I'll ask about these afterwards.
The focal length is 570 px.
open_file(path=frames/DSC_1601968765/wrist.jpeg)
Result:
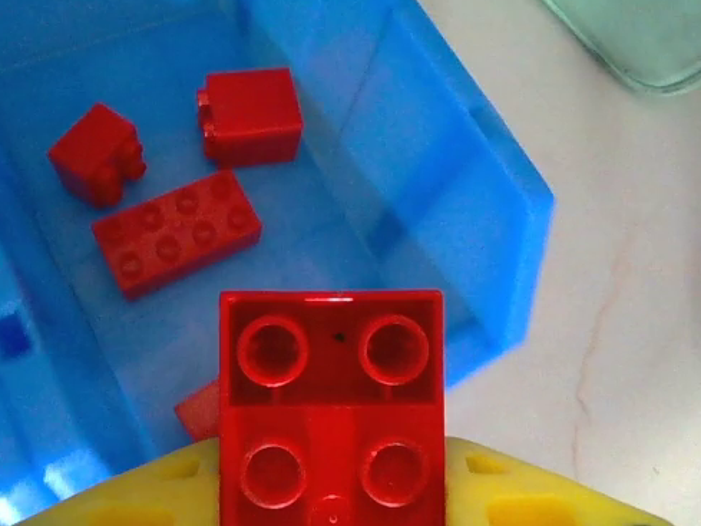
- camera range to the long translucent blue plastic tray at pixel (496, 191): 174 mm
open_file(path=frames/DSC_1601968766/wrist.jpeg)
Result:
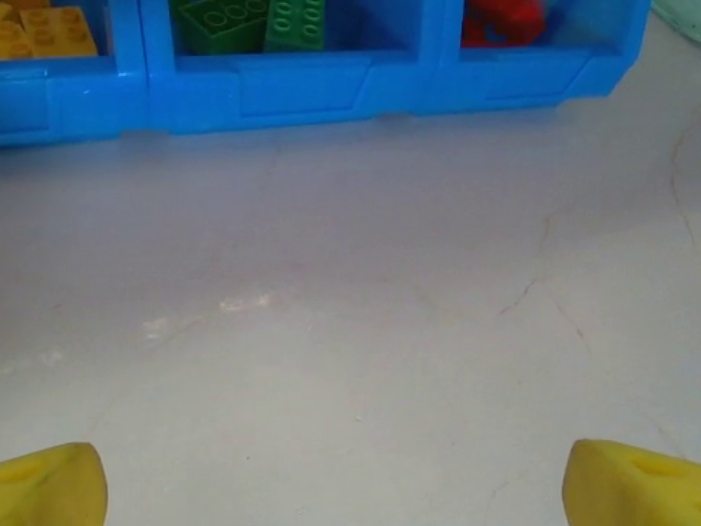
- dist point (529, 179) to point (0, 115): 289 mm
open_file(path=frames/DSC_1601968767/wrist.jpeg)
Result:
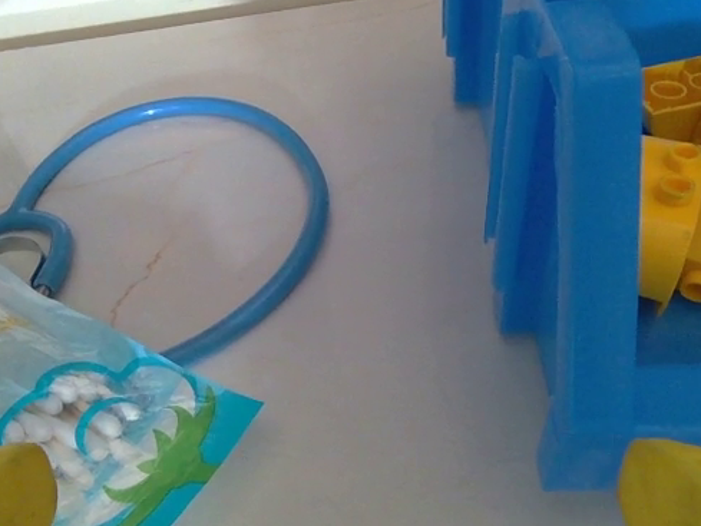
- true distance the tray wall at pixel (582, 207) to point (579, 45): 28 mm
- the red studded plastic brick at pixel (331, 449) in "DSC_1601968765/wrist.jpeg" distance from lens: 69 mm
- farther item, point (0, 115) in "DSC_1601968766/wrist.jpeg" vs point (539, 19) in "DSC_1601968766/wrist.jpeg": Point (539, 19) in "DSC_1601968766/wrist.jpeg"
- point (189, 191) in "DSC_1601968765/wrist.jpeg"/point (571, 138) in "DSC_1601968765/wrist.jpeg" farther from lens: Point (571, 138) in "DSC_1601968765/wrist.jpeg"
